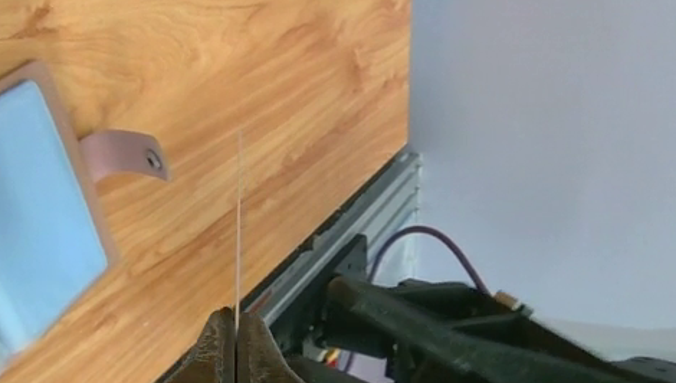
Query: Which object, pixel 367,88 or pixel 199,101, has more distance to the camera? Use a full sentence.
Result: As for pixel 367,88 and pixel 199,101, the farther away is pixel 367,88.
Query: In terms of depth, which comes first from the camera: pixel 584,300 or pixel 167,92? Use a full sentence.
Result: Between pixel 584,300 and pixel 167,92, the one more in the foreground is pixel 167,92.
Query: Which has the larger distance to the camera, pixel 36,195 or pixel 145,32? Use a full sentence.
Result: Of pixel 36,195 and pixel 145,32, the more remote from the camera is pixel 145,32.
Query: Could you estimate how far pixel 495,6 is from the camera? Use a full sentence.
Result: Pixel 495,6 is at a depth of 71.2 cm.
Query: Between pixel 584,300 and pixel 167,92, what's the distance? Tell me briefly.
Result: Straight-line distance, pixel 584,300 to pixel 167,92: 63.9 cm.
Query: Let me check the distance from pixel 199,101 to pixel 36,195. Use a full sentence.
Result: The distance separating pixel 199,101 and pixel 36,195 is roughly 13.3 cm.
